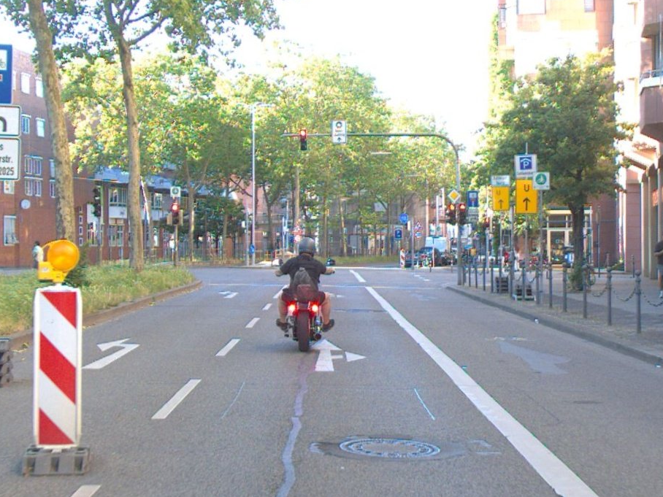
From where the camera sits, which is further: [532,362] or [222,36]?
[222,36]

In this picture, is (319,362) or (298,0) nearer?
(319,362)

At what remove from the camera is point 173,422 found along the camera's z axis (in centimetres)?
1071

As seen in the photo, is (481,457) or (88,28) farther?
(88,28)

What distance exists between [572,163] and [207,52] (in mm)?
13436

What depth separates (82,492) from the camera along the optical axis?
25.5 ft

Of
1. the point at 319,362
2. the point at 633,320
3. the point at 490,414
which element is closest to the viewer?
the point at 490,414

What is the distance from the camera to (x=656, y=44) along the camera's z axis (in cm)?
3810

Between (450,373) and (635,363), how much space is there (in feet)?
10.9

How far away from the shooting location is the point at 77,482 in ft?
26.0

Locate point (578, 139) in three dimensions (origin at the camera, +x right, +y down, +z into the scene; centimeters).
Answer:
(747, -315, 3526)

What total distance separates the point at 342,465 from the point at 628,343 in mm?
10914

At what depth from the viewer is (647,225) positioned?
177 ft

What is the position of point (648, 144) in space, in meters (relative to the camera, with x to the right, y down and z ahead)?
(12.26, -3.82, 45.05)

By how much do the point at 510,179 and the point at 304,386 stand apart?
2462 centimetres

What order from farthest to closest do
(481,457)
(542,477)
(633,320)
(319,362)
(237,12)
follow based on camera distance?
(237,12)
(633,320)
(319,362)
(481,457)
(542,477)

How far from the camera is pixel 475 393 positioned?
12.8 metres

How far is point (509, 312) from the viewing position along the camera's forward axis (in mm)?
29345

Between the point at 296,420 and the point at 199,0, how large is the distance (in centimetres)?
2941

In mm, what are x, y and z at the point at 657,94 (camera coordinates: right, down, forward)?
(10043, -4532, 35874)

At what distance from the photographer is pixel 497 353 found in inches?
696

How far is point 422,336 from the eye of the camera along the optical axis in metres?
21.2

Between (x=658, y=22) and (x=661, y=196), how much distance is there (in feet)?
33.3
